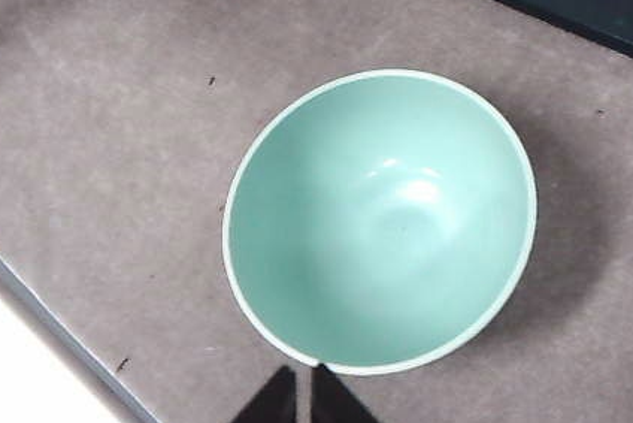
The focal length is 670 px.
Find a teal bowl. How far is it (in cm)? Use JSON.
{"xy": [378, 220], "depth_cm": 30.1}
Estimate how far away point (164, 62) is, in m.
0.39
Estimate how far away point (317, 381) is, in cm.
11.4
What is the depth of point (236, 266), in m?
0.26
